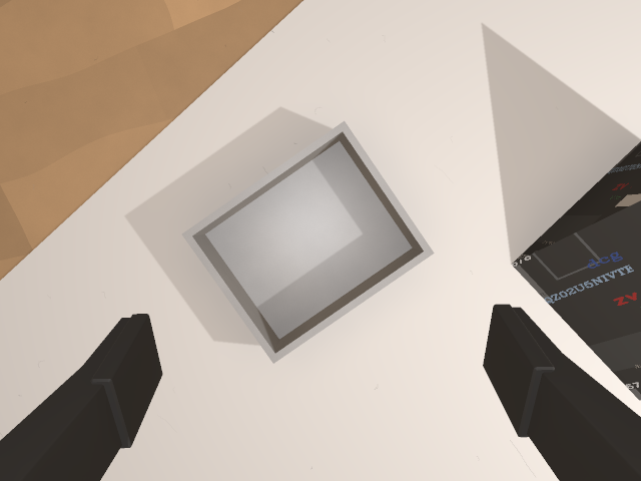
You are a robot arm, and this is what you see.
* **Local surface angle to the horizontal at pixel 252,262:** 0°
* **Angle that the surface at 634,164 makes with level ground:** 90°
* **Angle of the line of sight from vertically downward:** 3°
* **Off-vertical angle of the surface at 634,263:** 44°
